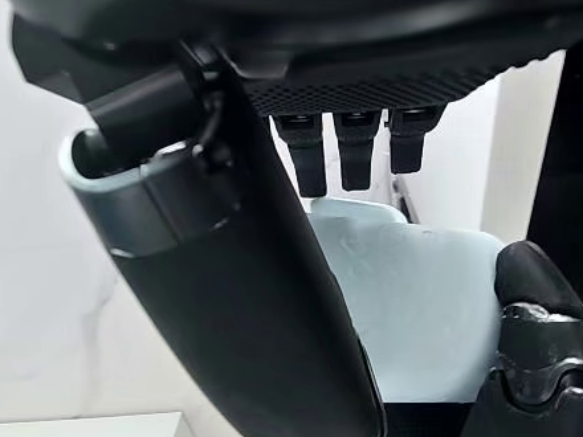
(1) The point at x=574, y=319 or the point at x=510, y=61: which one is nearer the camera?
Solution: the point at x=510, y=61
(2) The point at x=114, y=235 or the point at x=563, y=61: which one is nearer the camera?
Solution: the point at x=114, y=235
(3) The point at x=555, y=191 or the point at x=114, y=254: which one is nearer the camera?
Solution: the point at x=114, y=254
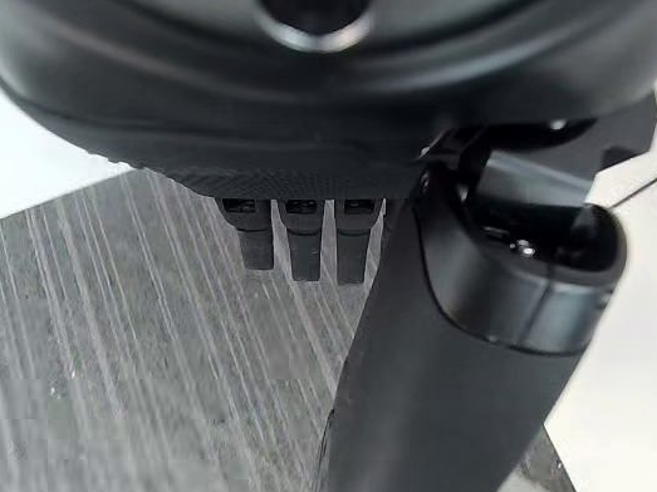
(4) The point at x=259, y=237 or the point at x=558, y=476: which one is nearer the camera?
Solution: the point at x=259, y=237
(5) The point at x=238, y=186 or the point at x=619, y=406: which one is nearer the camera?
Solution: the point at x=238, y=186
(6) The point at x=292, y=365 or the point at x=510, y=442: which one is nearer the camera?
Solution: the point at x=510, y=442
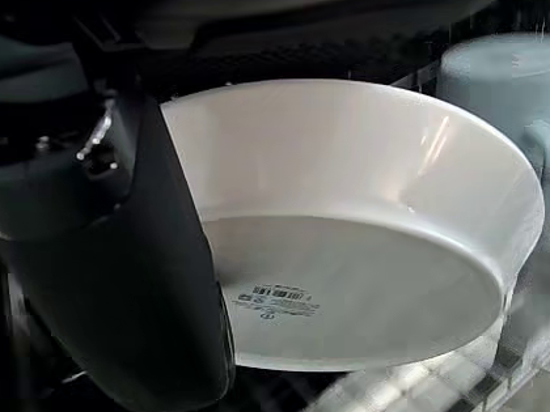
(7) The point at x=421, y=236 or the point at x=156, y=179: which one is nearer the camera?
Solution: the point at x=156, y=179
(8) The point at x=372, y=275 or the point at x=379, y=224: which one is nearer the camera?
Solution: the point at x=379, y=224
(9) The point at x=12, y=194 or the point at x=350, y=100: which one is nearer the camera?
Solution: the point at x=12, y=194
